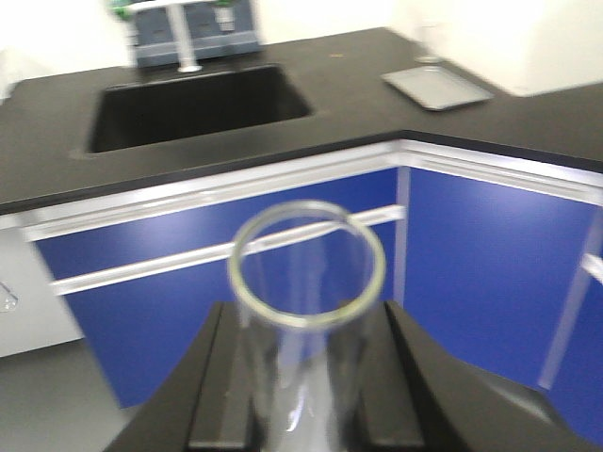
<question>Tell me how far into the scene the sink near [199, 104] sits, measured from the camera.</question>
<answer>The sink near [199, 104] lies at roughly 1.29 m from the camera.</answer>
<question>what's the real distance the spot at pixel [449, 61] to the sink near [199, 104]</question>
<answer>The distance from the spot at pixel [449, 61] to the sink near [199, 104] is 0.70 m.</answer>
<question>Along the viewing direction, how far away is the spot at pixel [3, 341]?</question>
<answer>The distance between the lens and the spot at pixel [3, 341] is 1.36 m.</answer>
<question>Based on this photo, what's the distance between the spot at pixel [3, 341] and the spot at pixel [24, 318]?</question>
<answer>A string stretched from the spot at pixel [3, 341] to the spot at pixel [24, 318] would measure 0.12 m.</answer>
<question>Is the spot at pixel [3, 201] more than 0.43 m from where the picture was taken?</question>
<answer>Yep.</answer>
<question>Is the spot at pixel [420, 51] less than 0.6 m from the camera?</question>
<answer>Nope.</answer>
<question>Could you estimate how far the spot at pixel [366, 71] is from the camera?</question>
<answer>Along the camera's viewing axis, the spot at pixel [366, 71] is 1.29 m out.</answer>
